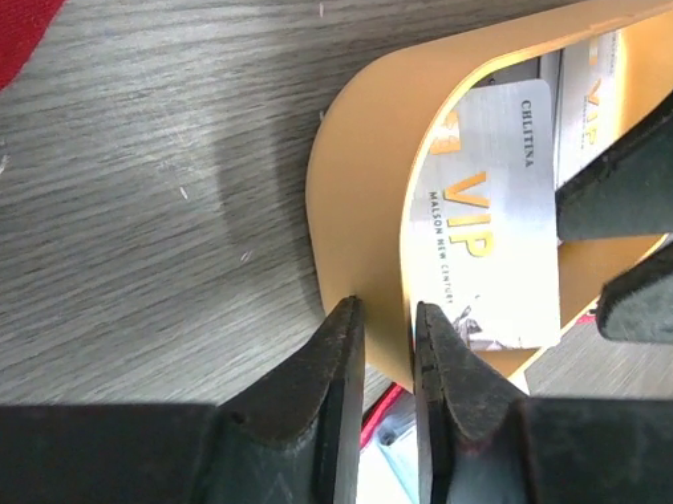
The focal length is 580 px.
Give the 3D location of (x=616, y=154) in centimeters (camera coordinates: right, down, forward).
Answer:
(7.4, -2.6, 14.4)

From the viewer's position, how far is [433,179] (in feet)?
0.51

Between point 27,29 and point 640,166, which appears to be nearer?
point 27,29

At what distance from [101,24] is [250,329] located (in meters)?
0.08

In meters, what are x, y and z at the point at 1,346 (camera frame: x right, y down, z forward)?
(-0.067, 0.019, 0.122)

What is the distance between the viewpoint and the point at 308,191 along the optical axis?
15.4 centimetres

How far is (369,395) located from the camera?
20.5 centimetres

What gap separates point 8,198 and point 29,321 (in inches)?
1.04

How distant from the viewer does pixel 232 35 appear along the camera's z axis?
132 mm

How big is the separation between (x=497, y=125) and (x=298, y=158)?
53 millimetres

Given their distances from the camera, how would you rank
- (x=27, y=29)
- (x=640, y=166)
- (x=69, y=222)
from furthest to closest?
(x=640, y=166) → (x=69, y=222) → (x=27, y=29)

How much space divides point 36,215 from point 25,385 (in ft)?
0.12

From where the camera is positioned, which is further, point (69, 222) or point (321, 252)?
point (321, 252)

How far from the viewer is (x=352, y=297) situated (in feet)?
0.45

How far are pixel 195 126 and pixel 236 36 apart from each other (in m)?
0.02

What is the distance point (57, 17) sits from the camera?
4.35 inches

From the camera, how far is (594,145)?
0.750ft

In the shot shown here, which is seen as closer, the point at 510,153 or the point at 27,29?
the point at 27,29

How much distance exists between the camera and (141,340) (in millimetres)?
142

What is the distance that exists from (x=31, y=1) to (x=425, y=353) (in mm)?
89

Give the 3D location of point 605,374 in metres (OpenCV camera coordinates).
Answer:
(0.180, 0.082, 0.367)

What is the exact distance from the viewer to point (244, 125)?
141 mm

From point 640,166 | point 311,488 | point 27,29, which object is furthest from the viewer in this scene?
point 640,166
